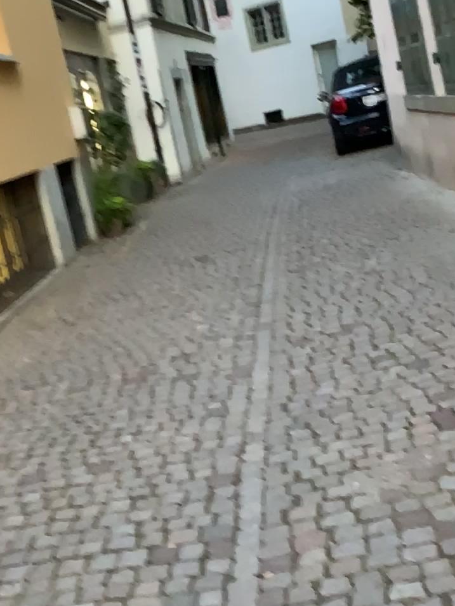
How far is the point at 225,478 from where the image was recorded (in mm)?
3708

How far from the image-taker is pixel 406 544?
9.50 ft

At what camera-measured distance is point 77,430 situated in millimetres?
4547

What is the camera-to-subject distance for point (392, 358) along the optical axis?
15.2 ft

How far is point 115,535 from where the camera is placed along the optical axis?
3377 mm

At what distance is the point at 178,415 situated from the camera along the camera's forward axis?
452 centimetres
